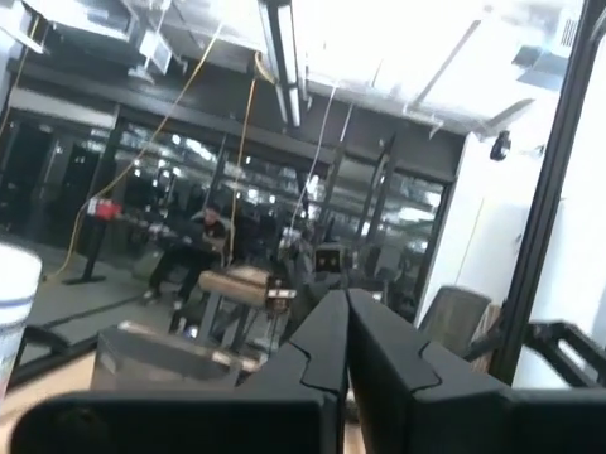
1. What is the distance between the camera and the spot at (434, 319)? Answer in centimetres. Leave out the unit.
273
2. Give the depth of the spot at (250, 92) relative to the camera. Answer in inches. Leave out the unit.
170
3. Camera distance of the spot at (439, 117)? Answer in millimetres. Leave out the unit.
4204
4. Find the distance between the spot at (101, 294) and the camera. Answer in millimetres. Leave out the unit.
3622
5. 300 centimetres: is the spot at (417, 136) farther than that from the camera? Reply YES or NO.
YES
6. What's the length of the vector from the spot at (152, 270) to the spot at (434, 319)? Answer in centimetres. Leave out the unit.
253
